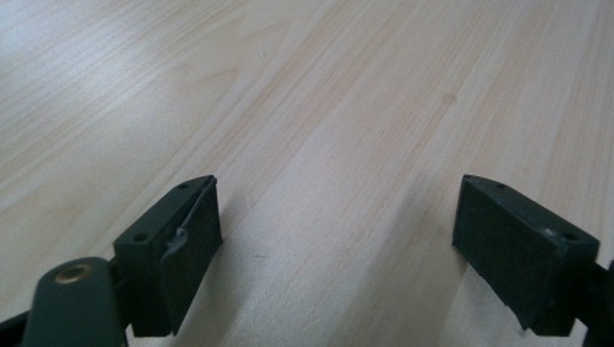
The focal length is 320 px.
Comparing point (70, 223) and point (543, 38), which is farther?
point (543, 38)

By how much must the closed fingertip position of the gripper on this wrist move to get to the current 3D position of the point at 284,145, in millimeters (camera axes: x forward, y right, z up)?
(12, -19, 19)

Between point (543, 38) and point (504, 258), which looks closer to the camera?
point (504, 258)

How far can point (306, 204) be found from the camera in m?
0.114

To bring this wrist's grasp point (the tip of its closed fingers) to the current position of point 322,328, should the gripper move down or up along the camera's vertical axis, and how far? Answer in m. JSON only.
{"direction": "down", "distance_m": 0.040}

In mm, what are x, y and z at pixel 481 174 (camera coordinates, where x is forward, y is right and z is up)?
(121, 67, 0)

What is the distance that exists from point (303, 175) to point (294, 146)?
0.044 feet

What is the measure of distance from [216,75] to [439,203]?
0.357 ft

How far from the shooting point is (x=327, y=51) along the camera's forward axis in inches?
5.92

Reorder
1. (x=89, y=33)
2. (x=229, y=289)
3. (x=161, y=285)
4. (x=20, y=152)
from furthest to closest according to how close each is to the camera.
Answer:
(x=89, y=33), (x=20, y=152), (x=229, y=289), (x=161, y=285)

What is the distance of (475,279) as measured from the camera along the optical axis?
0.336 ft

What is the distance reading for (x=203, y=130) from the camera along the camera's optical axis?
0.421 ft

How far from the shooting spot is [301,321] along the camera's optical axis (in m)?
0.096

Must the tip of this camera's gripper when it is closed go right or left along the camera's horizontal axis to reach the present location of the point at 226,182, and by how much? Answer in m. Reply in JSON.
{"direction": "left", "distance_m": 0.040}

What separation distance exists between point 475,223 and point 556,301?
2.5cm

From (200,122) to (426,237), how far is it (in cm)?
9.8

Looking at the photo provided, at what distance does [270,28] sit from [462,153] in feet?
0.357

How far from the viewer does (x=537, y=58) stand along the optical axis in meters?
0.151

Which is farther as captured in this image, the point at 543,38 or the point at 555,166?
the point at 543,38

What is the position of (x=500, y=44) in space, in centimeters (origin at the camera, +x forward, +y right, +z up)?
(15.5, 9.6, 6.5)

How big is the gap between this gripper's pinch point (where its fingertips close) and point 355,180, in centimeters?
1.1

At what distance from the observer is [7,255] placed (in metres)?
0.104

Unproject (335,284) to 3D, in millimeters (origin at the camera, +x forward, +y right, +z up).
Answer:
(101, 9, -36)

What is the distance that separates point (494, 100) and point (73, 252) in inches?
6.89

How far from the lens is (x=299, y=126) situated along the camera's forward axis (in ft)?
0.426

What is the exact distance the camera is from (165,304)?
2.43 inches

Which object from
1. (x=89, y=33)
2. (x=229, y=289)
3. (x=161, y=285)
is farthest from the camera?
(x=89, y=33)
